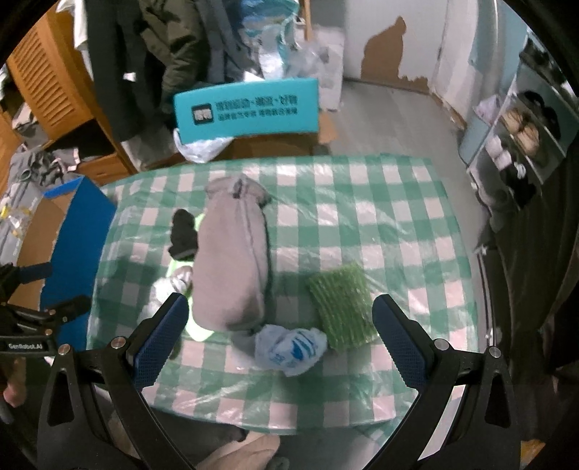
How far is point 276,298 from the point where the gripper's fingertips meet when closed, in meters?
0.161

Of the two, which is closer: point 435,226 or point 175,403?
point 175,403

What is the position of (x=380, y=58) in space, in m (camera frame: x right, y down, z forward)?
(0.679, -1.188, 1.044)

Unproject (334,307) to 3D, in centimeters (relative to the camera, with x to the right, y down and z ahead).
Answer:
(6.5, 8.8, 25.4)

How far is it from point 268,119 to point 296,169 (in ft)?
0.685

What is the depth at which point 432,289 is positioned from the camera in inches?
9.87

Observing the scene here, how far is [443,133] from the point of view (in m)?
0.967

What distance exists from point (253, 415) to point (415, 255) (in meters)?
0.298

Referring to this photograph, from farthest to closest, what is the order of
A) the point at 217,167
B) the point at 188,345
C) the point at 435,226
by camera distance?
1. the point at 217,167
2. the point at 435,226
3. the point at 188,345

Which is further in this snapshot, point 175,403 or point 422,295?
point 422,295

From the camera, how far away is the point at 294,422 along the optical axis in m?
0.180

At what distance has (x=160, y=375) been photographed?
0.725 ft

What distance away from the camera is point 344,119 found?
3.376 feet

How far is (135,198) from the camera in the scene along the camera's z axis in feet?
1.165

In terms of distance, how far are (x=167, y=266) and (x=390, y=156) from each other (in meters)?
0.418

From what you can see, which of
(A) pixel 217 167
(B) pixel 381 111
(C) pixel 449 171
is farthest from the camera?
(B) pixel 381 111

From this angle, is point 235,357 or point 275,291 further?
point 275,291

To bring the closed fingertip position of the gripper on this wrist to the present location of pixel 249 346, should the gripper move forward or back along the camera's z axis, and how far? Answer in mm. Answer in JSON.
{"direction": "forward", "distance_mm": 80}

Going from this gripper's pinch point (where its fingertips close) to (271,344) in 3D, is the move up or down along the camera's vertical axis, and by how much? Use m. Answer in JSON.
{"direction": "down", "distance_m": 0.062}

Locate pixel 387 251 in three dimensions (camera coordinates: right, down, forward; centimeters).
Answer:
(15.3, 2.5, 29.3)

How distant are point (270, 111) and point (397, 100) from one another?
119.5 cm

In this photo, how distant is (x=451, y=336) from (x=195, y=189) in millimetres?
462

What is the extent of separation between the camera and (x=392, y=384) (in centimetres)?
20.1

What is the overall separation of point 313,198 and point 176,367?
0.316 meters

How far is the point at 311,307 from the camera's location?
27.3 cm

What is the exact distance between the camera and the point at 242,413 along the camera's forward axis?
18.8cm

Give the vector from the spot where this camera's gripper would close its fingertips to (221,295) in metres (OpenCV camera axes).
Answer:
(-0.071, 0.037, 0.122)
